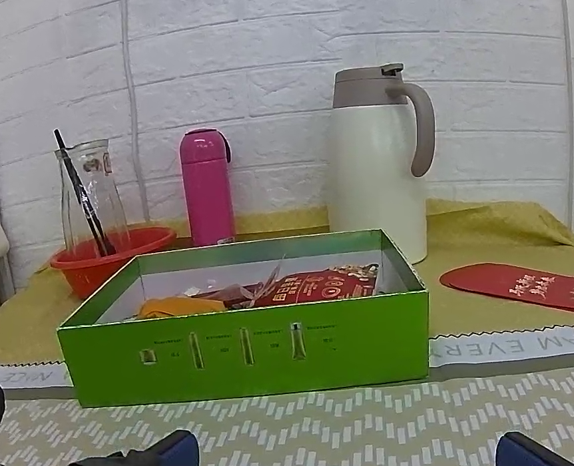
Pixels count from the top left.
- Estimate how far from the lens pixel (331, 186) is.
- 0.656 m.
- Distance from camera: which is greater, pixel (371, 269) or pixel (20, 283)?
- It would be pixel (20, 283).
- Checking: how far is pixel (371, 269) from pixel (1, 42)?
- Approximately 0.758 m.
